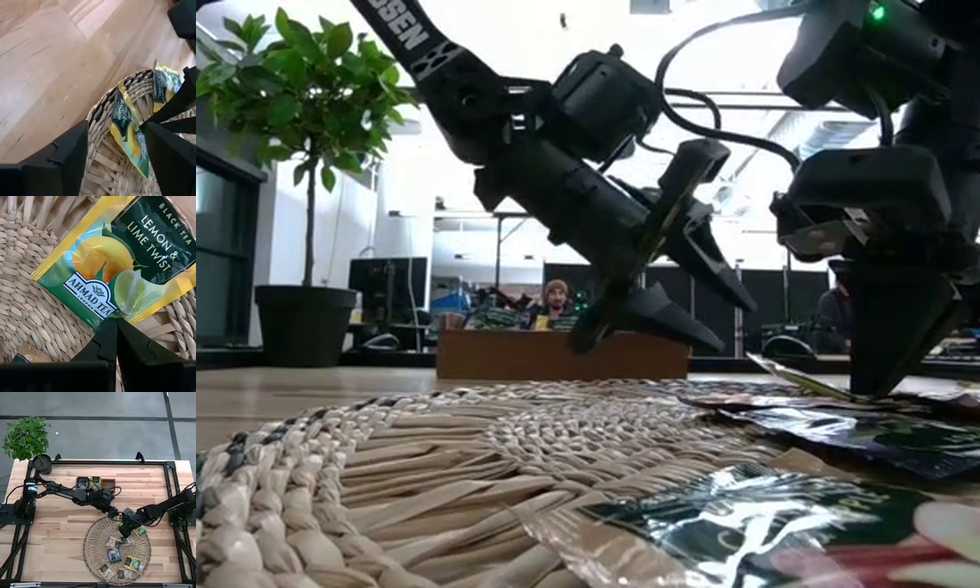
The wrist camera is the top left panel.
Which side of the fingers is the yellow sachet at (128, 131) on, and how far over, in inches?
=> 0.5 inches to the right
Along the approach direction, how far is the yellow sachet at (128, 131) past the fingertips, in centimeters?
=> 5.2 centimeters
